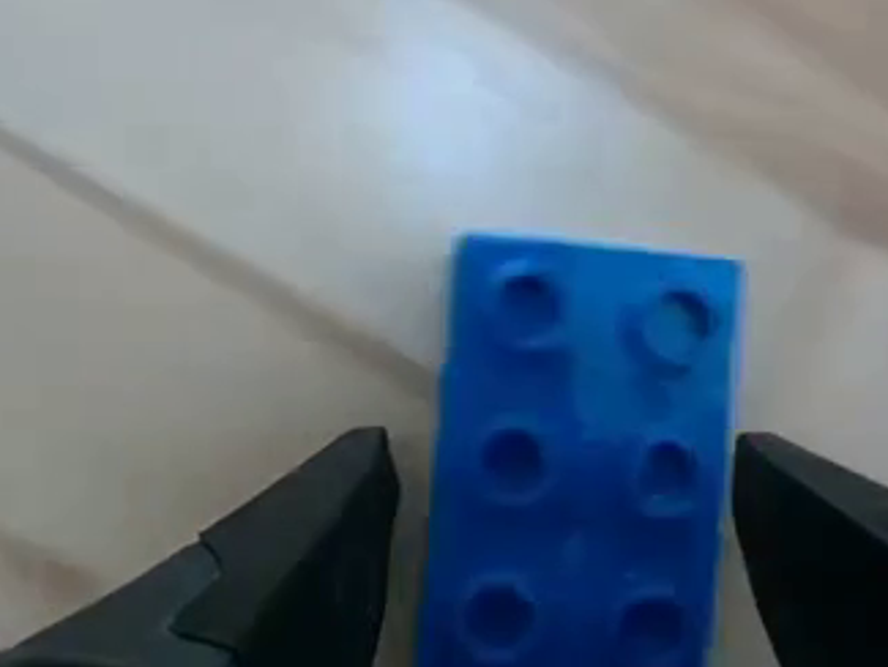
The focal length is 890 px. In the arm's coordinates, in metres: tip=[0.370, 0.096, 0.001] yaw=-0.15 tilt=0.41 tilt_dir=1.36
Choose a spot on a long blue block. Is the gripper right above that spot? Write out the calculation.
Long blue block: at (575, 498)
Spot straight below the gripper: (573, 465)
Error right in the image ≈ -0.002 m
Error up in the image ≈ -0.002 m
Image right, in the arm's axes = (cos(yaw), sin(yaw)) = (cos(-0.15), sin(-0.15)) = (0.989, -0.149)
Image up, in the arm's axes = (-sin(yaw), cos(yaw)) = (0.149, 0.989)
Move = error right · image right + error up · image up = -0.002 · (0.989, -0.149) + (-0.002) · (0.149, 0.989) = (-0.002, -0.002) m
Target = tip + move = (0.370, 0.096) + (-0.002, -0.002) = (0.368, 0.094) m
Length of the move = √((-0.002)² + (-0.002)²) = 0.003 m
Lined up (within 0.02 m)? 0.003 < 0.02, so yes
